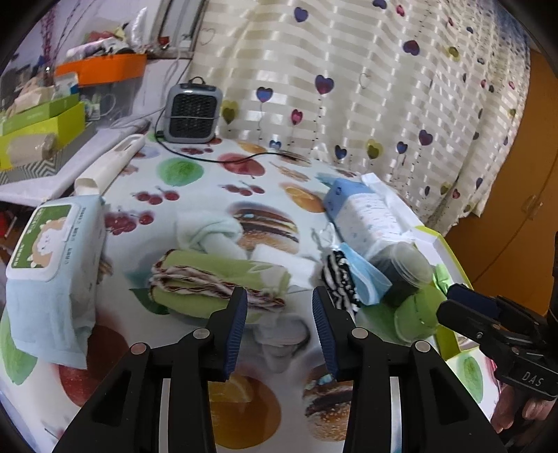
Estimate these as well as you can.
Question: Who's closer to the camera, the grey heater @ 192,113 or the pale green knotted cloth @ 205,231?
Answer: the pale green knotted cloth

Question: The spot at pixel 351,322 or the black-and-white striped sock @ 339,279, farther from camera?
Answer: the black-and-white striped sock @ 339,279

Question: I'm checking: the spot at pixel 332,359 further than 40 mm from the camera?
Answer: yes

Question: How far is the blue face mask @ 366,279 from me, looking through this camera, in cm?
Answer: 21.4 cm

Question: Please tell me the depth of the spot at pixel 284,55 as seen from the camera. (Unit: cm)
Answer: 42.8 cm

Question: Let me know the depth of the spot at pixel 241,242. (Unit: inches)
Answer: 9.9 in

